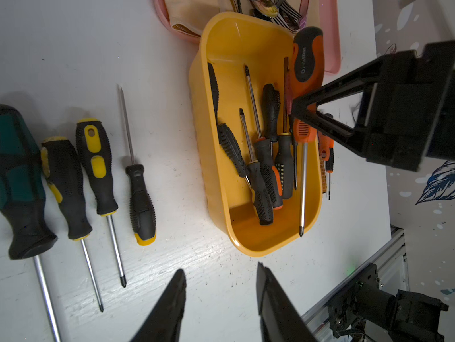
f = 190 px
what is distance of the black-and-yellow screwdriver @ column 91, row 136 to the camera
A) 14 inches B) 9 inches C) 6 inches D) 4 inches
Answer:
C) 6 inches
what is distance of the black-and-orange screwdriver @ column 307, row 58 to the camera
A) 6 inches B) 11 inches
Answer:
A) 6 inches
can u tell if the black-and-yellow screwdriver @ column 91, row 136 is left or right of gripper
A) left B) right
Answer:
A) left
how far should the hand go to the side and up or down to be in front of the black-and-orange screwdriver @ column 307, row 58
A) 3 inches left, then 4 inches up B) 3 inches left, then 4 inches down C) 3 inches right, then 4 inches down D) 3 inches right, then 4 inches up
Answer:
D) 3 inches right, then 4 inches up
